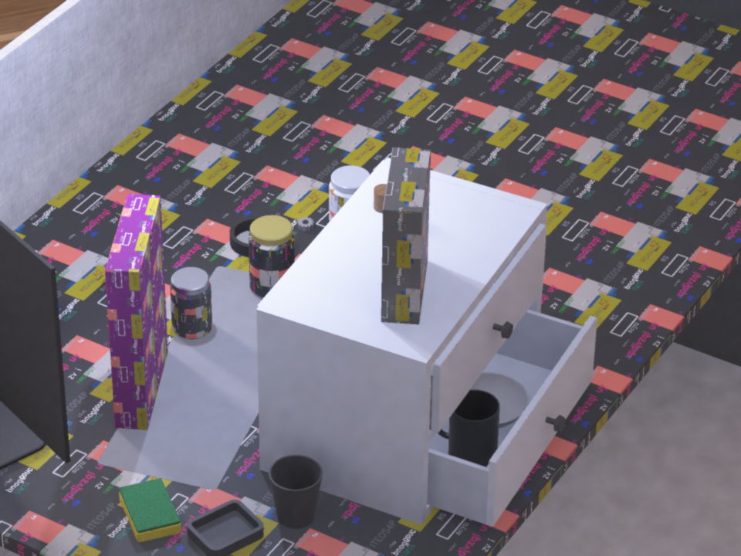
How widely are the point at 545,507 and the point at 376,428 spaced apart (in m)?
1.408

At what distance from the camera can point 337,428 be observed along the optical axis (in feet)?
13.492

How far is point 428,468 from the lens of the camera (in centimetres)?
409.7

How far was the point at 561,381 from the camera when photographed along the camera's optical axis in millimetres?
4238

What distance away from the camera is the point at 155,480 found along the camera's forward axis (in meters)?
4.185

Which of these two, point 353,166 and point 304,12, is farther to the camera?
point 304,12

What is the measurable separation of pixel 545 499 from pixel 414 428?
4.751 feet

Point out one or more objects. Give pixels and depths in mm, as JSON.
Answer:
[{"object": "tray", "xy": [225, 529], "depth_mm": 4130}, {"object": "jar", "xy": [191, 303], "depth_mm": 4455}]

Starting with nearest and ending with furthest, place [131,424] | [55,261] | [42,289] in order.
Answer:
[42,289] < [131,424] < [55,261]

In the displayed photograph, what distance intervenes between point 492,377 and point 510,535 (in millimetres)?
312

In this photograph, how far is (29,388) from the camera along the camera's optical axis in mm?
4043

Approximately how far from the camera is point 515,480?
13.635ft

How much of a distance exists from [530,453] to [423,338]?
1.056 ft

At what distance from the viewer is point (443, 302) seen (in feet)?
13.345

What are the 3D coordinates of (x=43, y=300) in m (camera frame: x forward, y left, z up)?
(3.875, 0.478, -0.033)

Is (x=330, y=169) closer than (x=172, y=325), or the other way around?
(x=172, y=325)

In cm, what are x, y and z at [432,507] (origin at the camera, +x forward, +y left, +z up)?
(417.5, -9.8, -36.2)

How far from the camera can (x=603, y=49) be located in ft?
17.225
